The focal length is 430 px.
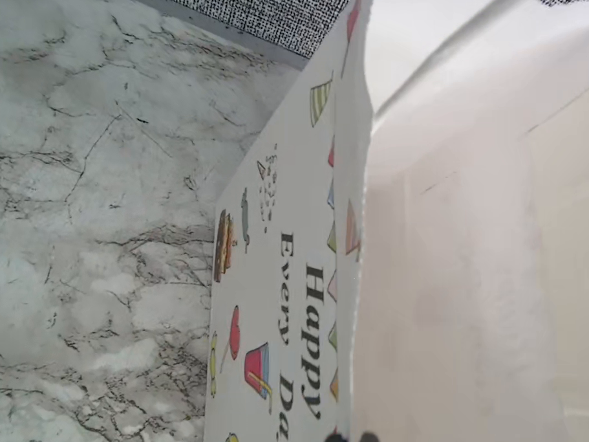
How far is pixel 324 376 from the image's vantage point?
0.112 m

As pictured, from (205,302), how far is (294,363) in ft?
0.728

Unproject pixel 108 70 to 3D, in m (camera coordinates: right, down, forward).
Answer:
(-0.154, -0.119, 0.384)

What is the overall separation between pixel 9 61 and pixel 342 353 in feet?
1.236

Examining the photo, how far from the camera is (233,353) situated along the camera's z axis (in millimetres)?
231

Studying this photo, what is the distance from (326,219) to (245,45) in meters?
0.361

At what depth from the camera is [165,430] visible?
1.033 ft

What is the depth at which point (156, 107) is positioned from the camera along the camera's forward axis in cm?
38.7

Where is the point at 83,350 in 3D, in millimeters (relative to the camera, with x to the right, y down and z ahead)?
(-141, 82, 317)

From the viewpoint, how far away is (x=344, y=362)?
100 mm

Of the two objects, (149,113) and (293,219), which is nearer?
(293,219)

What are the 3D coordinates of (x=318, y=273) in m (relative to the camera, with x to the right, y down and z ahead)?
(0.007, 0.014, 0.121)

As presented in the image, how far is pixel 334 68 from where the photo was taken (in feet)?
0.389

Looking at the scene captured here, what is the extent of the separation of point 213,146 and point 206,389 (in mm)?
187

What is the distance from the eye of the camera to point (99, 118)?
369 mm

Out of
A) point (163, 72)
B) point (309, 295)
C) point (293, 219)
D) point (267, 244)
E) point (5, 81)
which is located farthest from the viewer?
point (163, 72)

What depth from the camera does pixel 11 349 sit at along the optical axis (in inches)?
12.04

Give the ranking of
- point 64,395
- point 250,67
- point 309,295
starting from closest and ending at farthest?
point 309,295, point 64,395, point 250,67

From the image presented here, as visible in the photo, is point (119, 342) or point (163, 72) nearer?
point (119, 342)

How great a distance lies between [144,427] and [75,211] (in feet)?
0.501

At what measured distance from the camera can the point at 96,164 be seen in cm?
35.7

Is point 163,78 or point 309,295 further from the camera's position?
point 163,78
